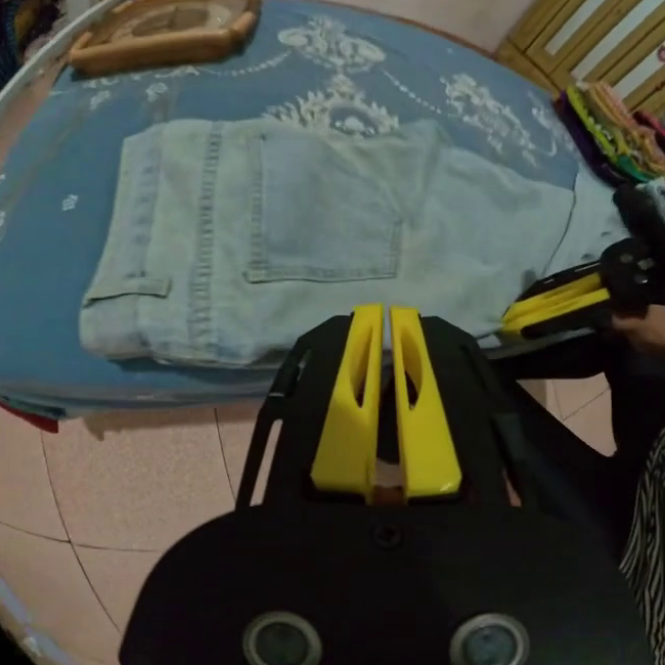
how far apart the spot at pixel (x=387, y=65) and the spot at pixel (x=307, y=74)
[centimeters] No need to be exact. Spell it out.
twenty-three centimetres
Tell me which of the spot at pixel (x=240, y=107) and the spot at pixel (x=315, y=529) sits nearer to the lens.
the spot at pixel (x=315, y=529)
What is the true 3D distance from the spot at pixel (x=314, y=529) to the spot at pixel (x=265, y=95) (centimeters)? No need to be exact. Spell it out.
fifty-nine centimetres
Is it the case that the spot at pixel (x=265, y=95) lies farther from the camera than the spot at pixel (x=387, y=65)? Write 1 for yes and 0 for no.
0
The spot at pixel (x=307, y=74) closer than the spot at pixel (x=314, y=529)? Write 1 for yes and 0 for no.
0
